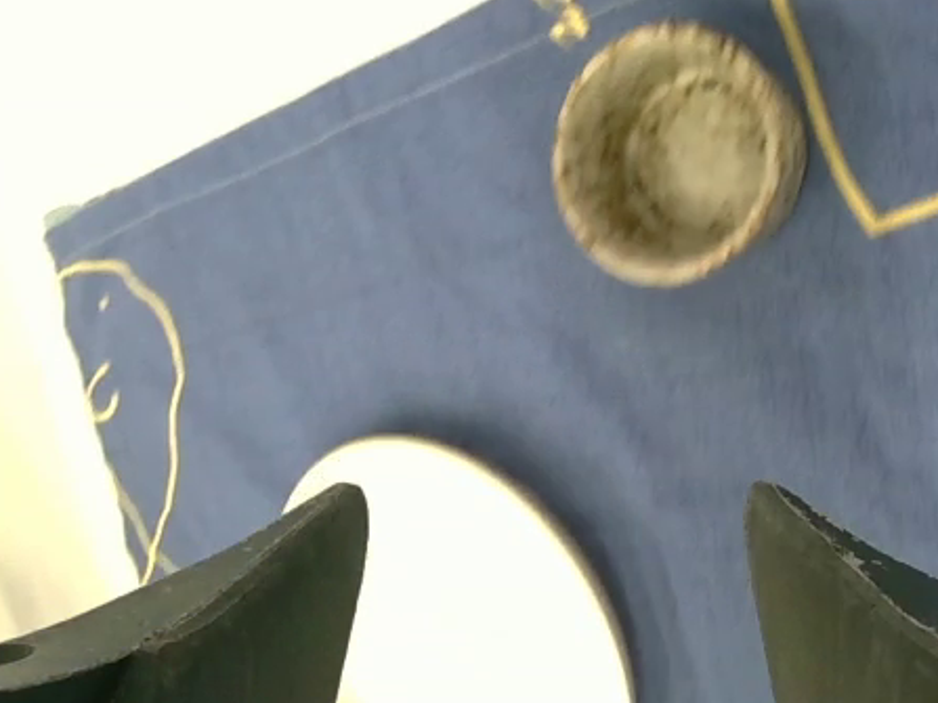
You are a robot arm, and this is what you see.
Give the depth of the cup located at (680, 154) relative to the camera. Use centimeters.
26.9
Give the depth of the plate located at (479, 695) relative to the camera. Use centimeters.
36.9
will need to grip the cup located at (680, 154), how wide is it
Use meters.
0.074
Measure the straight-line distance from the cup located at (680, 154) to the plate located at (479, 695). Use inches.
9.8
